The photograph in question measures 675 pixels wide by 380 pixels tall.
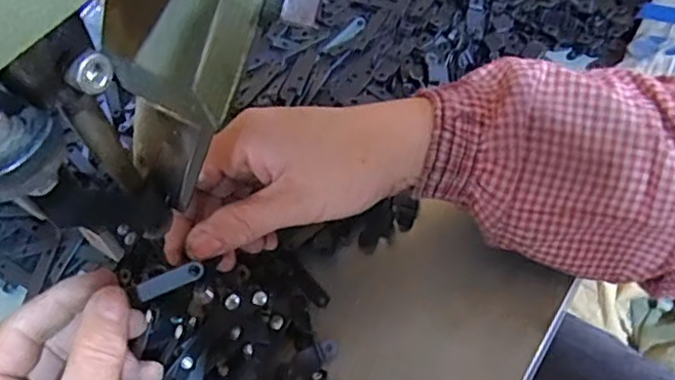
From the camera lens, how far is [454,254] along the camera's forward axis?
14.33 inches

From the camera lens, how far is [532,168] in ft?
0.989

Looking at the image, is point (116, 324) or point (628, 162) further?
point (628, 162)

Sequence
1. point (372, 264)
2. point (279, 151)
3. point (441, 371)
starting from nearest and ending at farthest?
point (279, 151) → point (441, 371) → point (372, 264)

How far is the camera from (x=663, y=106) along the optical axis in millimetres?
303

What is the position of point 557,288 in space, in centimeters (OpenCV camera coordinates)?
(11.8, 5.2, 33.5)

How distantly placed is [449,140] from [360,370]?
129 mm

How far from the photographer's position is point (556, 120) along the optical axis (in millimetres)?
301

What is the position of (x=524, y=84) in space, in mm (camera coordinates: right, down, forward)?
(90, -51, 301)

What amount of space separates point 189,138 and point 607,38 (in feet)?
1.072

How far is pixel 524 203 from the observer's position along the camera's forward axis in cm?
30.8

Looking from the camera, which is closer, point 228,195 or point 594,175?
point 594,175

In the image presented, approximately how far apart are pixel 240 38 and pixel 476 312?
0.208 metres

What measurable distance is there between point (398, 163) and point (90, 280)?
14.8cm

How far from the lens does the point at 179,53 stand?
21.9cm

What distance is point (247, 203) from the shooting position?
302 millimetres

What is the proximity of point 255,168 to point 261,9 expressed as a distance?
4.24 inches

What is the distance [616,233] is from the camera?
12.22 inches

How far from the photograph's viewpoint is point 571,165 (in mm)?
299

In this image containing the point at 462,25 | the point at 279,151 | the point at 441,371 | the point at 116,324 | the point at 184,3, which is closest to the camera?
the point at 184,3

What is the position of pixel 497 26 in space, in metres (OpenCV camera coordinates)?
(0.115, -0.118, 0.453)

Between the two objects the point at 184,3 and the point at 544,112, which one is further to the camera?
the point at 544,112

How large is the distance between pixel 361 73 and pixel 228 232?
0.596 feet
